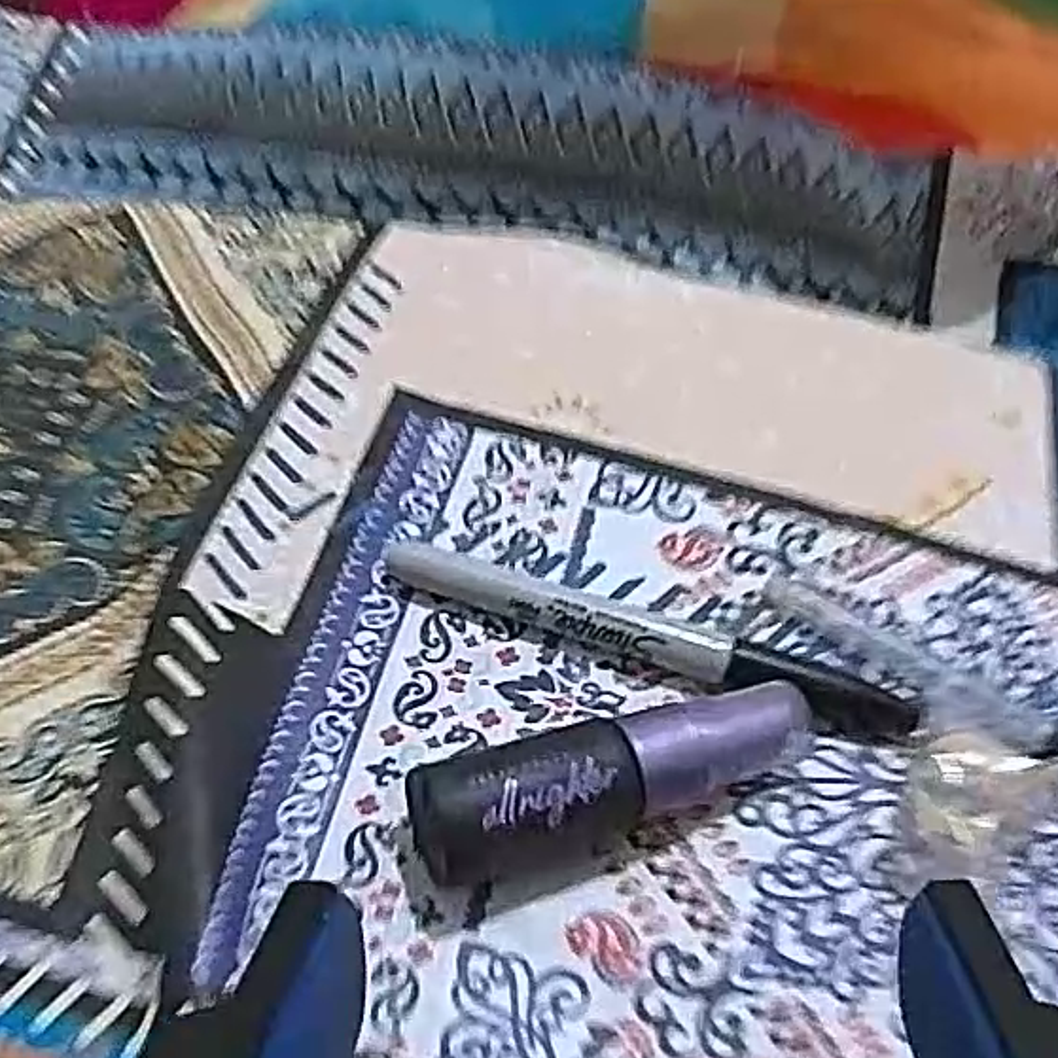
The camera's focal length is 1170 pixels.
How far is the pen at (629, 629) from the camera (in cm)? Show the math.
True size ≈ 13.4 cm
Opposite edges: (386, 549), (916, 725)
Size in pixels = √((916 − 386)² + (725 − 549)²) = 558 px
Distance from the camera = focal length × true size / size in pixels = 1170 × 13.4 / 558 = 28.1 cm
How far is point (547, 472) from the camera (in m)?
0.31
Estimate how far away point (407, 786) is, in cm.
22.5
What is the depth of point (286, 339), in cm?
31.4
